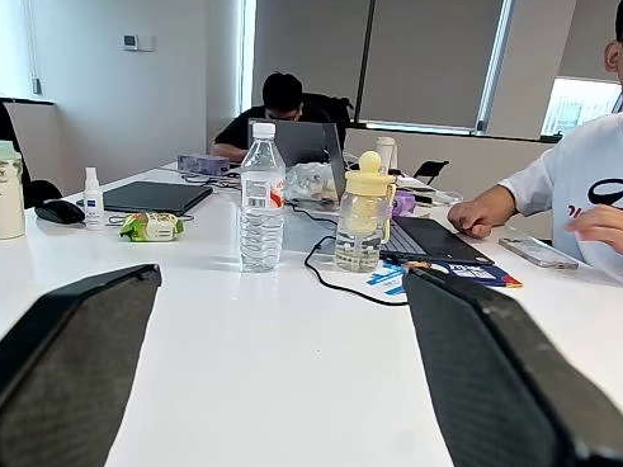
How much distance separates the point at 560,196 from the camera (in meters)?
0.946

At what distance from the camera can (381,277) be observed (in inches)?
24.87

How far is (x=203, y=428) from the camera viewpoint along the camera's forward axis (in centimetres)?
28.7

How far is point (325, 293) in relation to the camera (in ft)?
1.823

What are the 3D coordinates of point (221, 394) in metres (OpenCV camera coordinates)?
(-0.080, 0.142, 0.327)

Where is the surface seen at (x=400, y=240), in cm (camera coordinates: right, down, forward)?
(19.2, 1.6, 84.1)

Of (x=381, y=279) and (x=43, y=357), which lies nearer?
(x=43, y=357)

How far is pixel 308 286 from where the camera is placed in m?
0.576

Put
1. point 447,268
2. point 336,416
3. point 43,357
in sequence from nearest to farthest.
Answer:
point 43,357
point 336,416
point 447,268

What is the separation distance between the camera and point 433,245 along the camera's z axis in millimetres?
836

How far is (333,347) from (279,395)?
0.102 meters

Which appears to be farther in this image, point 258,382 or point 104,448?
point 258,382

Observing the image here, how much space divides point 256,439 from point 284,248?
479mm

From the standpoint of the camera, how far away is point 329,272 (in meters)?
0.642

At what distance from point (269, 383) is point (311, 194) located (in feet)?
2.781

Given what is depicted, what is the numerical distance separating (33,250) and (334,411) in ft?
1.837

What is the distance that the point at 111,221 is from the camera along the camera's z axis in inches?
31.03

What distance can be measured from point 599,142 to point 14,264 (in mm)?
1142

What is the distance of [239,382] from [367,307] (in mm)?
234

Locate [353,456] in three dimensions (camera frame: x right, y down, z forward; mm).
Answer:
(31, 166, 278)

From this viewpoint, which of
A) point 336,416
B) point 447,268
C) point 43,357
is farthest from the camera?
point 447,268

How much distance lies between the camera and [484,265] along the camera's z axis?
74.0 cm

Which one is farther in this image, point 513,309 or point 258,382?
point 258,382
